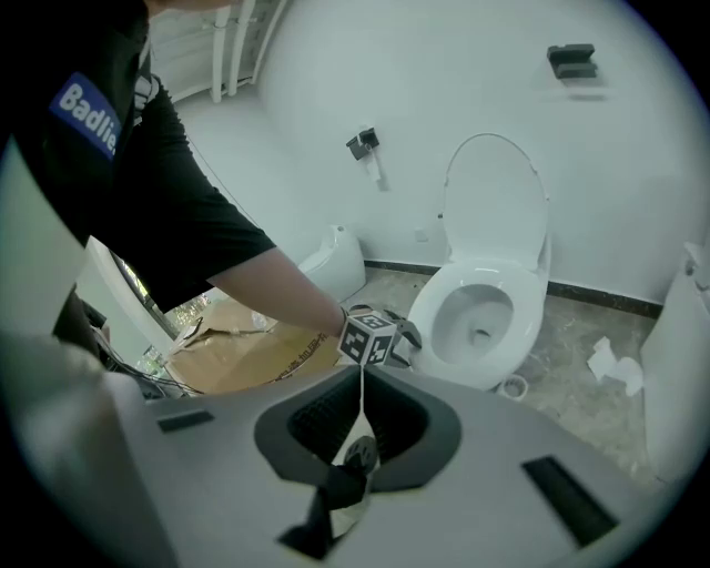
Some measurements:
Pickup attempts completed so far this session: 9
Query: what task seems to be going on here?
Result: Probably cleaning or tidying a bathroom
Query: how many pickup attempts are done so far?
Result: 9 pickup attempts are done so far.
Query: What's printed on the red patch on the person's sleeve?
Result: The patch is blue, not red, and the visible letters read "Badlie".
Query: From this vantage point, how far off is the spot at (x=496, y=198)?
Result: 0.419 meters
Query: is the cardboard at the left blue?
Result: No, it's brown.
